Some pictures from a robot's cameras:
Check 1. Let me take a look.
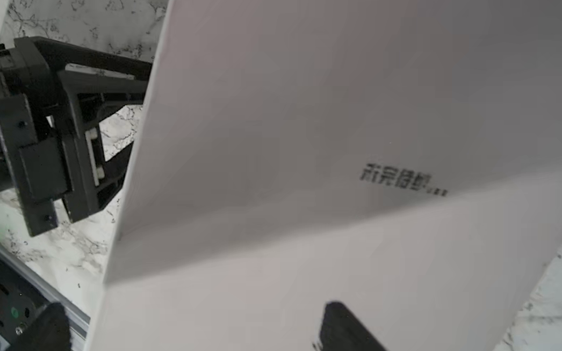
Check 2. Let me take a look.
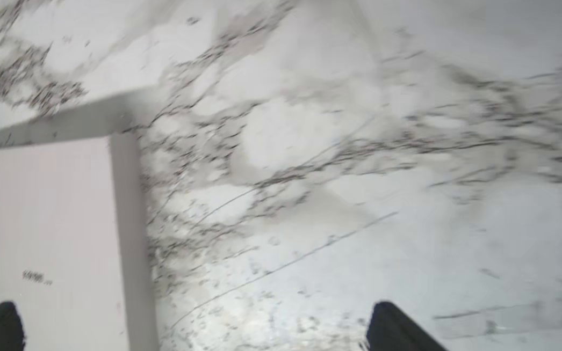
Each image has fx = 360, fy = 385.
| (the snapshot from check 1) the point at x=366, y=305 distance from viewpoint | 0.15 m |
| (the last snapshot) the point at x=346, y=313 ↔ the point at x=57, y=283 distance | 0.21 m |
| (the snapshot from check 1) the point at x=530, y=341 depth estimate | 0.23 m |
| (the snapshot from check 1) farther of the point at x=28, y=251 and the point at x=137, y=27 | The point at x=28, y=251 |
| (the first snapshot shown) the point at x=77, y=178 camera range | 0.15 m |
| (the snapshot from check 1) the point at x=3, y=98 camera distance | 0.13 m |
